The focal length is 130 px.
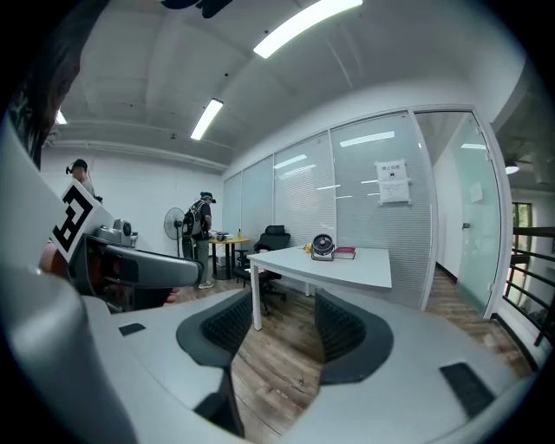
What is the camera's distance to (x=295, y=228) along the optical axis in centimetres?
201.1

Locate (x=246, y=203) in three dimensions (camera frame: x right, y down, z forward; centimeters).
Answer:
(-76.0, -49.4, 292.4)

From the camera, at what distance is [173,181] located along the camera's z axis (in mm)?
2971

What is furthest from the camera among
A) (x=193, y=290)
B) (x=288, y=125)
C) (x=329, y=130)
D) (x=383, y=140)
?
(x=288, y=125)

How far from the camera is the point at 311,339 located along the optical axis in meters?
0.951

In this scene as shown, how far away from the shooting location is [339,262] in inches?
34.29

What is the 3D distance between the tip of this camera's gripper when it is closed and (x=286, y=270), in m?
0.744

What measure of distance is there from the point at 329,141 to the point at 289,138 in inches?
31.92

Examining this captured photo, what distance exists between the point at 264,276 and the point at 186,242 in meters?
1.543

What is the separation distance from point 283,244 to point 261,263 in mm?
985

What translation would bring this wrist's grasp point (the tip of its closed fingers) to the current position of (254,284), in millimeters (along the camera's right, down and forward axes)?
(-218, 470, 985)

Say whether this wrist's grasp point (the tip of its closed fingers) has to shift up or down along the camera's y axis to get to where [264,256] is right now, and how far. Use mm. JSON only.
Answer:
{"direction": "down", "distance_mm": 217}

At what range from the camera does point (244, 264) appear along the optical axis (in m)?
1.768

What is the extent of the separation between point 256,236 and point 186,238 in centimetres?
131.6

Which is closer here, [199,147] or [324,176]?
[324,176]

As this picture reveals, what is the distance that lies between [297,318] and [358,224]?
1296 mm

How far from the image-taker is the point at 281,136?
2.228 m

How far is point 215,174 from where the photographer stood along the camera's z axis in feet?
12.527

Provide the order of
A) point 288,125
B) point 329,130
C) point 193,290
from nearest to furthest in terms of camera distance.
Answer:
point 329,130 < point 193,290 < point 288,125

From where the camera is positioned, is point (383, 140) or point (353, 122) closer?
point (383, 140)

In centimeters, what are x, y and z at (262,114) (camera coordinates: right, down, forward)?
(-42.6, -266.4, 261.3)

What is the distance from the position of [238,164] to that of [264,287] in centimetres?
308.7

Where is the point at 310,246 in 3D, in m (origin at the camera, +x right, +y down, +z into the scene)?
(0.290, 0.205, 1.202)

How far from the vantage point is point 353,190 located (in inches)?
56.76

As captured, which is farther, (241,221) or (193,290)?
(241,221)

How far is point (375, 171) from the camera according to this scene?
1.258m

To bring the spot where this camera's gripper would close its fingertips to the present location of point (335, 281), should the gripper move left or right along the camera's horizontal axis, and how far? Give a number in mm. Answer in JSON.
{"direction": "right", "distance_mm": 279}
